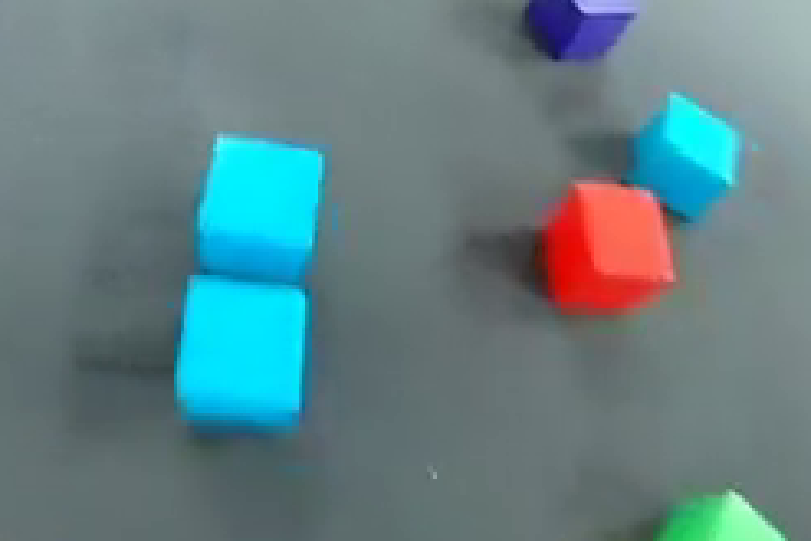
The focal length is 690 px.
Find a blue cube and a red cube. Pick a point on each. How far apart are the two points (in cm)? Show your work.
Blue cube: pixel (247, 326), depth ~ 17.2 cm
Red cube: pixel (602, 240), depth ~ 19.3 cm
Difference in the image plane ~ 10.6 cm
Depth difference = 19.3 - 17.2 = 2.1 cm
Distance = sqrt(difference in the image plane**2 + depth difference**2) = sqrt(10.6**2 + 2.1**2) = 10.8 cm
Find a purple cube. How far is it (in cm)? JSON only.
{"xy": [582, 11], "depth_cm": 22.8}
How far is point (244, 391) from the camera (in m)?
0.167
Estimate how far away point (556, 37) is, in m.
0.248
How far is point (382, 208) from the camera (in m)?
0.222
